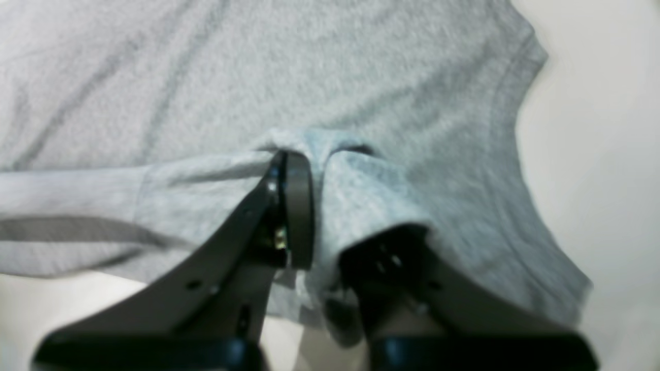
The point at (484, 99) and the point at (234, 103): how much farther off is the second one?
34mm.

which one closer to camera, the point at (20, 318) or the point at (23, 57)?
The point at (20, 318).

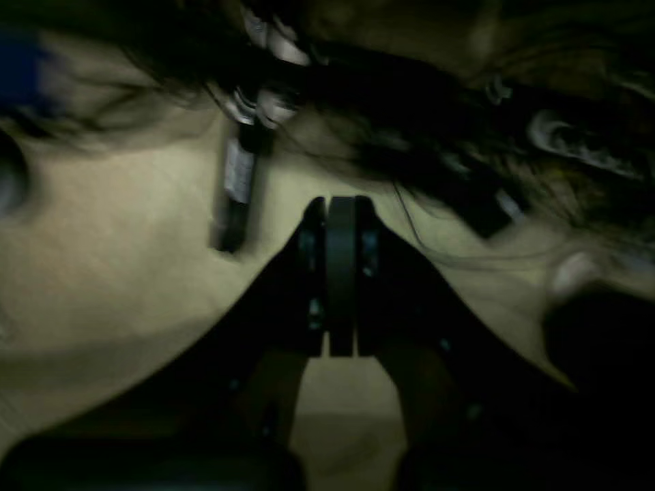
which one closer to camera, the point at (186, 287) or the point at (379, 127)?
The point at (379, 127).

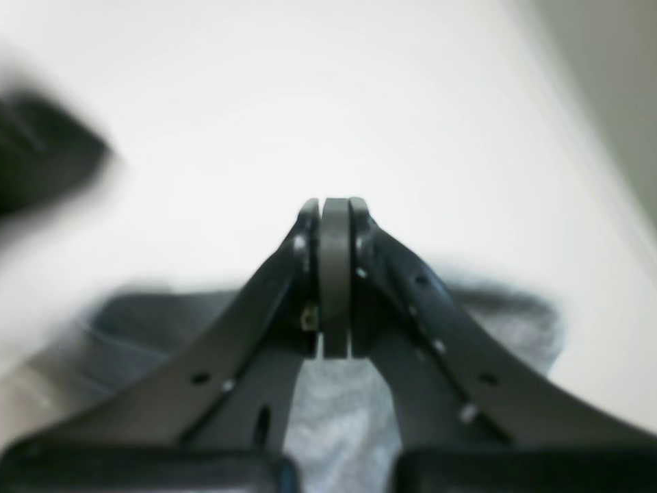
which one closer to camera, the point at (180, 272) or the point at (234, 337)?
The point at (234, 337).

